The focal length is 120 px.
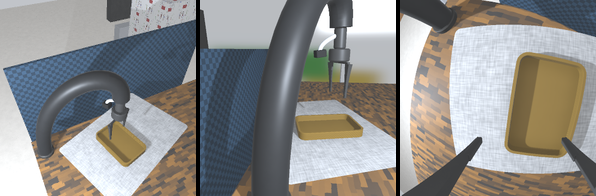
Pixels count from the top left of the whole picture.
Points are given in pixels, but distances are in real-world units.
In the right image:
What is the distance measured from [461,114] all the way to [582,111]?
0.336 m

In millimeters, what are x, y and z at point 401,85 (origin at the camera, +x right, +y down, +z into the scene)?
(-1410, -167, 1330)

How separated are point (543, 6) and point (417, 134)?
89.6cm

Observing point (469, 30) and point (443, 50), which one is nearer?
point (469, 30)

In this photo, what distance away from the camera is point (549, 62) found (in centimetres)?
25.9

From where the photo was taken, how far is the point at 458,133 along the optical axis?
0.345m

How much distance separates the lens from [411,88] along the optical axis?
127.8 cm

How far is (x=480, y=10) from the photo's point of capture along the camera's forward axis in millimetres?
284

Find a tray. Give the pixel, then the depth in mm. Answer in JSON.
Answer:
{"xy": [543, 104], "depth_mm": 275}

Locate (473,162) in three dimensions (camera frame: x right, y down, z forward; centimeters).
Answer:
(-9.1, 20.8, 35.0)

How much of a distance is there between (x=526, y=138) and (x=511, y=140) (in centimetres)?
4.0

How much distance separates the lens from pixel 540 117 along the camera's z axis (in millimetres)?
281

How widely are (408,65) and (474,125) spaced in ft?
5.123

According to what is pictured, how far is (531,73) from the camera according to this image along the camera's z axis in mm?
272

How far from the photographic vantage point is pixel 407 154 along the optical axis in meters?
1.543

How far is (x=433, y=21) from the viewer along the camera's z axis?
0.243 metres

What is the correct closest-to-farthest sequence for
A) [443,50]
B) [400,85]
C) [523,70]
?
[523,70]
[443,50]
[400,85]

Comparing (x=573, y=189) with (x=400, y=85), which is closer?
(x=573, y=189)
